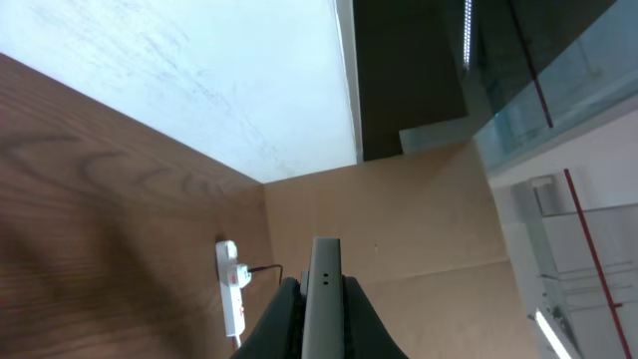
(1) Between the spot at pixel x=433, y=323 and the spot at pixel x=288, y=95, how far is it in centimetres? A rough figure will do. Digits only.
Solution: 87
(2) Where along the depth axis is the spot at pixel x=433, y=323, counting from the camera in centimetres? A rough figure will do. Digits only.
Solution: 102
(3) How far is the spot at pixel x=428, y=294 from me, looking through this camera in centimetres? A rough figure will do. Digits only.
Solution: 104
